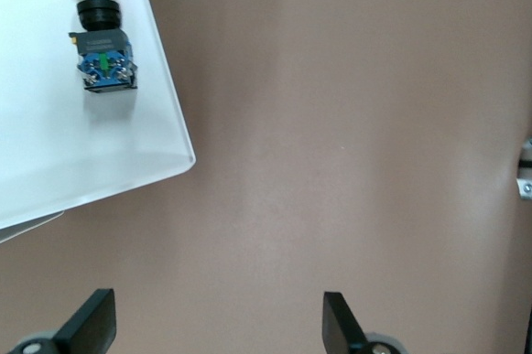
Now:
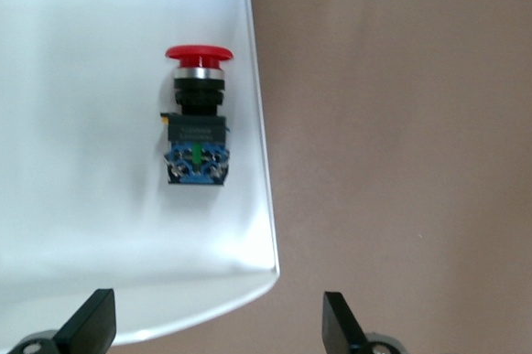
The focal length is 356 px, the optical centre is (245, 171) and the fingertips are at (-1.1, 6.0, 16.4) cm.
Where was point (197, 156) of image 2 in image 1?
[104, 63]
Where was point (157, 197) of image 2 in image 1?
[83, 114]
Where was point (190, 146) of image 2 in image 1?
[97, 56]
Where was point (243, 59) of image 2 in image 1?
out of view
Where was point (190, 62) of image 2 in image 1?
out of view
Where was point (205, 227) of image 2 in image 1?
[128, 134]
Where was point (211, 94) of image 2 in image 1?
[106, 12]
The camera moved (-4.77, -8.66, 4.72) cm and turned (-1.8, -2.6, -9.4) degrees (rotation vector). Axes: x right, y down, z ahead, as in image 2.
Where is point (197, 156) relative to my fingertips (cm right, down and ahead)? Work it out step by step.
In image 1: (104, 63)
Lens distortion: small
With the camera's turn undone = (104, 63) rotated by (1.8, 2.6, 9.4) degrees = (141, 32)
Parallax in y = 32 - 156 = -124 px
Pixels from centre = 32 - 171 = -139 px
Depth = (focal length * move down - pixels from centre * move ahead) / parallax = (356 * (-8.66) - (-139) * 4.72) / (-124) = (-3082.96 - (-656.08)) / (-124) = -2426.88 / (-124) = 19.6 cm
Right of the camera = (x - centre x) * depth / focal length = (197 - 245) * 19.6 / 356 = -2.6 cm
Down from the camera = (y - centre y) * depth / focal length = (156 - 171) * 19.6 / 356 = -0.8 cm
Offset = (right, down, depth) - fingertips = (-2.6, -0.8, 19.6) - (-1.1, 6.0, 16.4) = (-1.5, -6.8, 3.2) cm
Between the fingers? no
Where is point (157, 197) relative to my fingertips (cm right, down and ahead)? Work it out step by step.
In image 1: (83, 114)
Lens distortion: small
With the camera's turn undone = (83, 114) rotated by (1.8, 2.6, 9.4) degrees = (113, 80)
Parallax in y = 80 - 197 = -117 px
Pixels from centre = 80 - 171 = -91 px
Depth = (focal length * move down - pixels from centre * move ahead) / parallax = (356 * (-8.66) - (-91) * 4.72) / (-117) = (-3082.96 - (-429.52)) / (-117) = -2653.44 / (-117) = 22.7 cm
Right of the camera = (x - centre x) * depth / focal length = (157 - 245) * 22.7 / 356 = -5.6 cm
Down from the camera = (y - centre y) * depth / focal length = (197 - 171) * 22.7 / 356 = 1.7 cm
Offset = (right, down, depth) - fingertips = (-5.6, 1.7, 22.7) - (-1.1, 6.0, 16.4) = (-4.5, -4.3, 6.3) cm
Between the fingers? no
